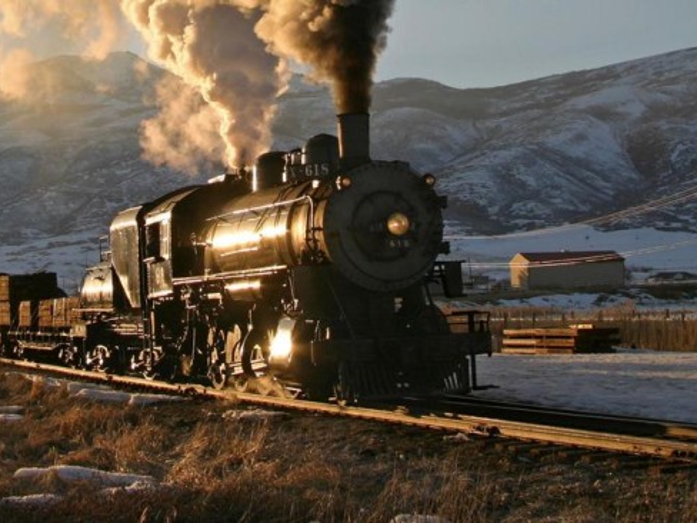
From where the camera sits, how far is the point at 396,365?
15.4 m

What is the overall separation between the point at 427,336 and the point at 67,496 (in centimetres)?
804

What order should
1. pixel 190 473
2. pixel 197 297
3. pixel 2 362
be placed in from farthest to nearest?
pixel 2 362 → pixel 197 297 → pixel 190 473

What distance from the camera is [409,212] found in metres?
16.4

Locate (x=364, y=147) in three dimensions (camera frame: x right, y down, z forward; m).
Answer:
(0.25, -1.83, 16.77)

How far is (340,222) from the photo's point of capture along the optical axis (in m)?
15.4

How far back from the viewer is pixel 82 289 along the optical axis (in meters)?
25.2

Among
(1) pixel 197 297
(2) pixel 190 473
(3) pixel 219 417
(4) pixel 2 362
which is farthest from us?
(4) pixel 2 362

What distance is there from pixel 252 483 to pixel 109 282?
14.2 meters

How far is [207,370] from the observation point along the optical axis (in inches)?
723

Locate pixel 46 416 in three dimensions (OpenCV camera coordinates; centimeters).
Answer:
(-473, 244, 1578)

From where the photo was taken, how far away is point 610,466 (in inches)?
422

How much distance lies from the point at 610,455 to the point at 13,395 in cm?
1187

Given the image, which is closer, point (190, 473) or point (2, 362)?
point (190, 473)

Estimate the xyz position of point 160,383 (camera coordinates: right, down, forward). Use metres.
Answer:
(-3.58, 2.34, 19.46)

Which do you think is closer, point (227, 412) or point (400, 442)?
point (400, 442)

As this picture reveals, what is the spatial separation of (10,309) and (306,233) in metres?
19.5

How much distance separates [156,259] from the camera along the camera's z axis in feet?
64.7

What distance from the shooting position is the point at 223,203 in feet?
64.6

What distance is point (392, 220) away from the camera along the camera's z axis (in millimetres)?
15907

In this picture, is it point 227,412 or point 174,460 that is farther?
point 227,412

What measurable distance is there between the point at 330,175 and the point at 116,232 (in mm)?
8191

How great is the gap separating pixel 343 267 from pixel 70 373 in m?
11.8
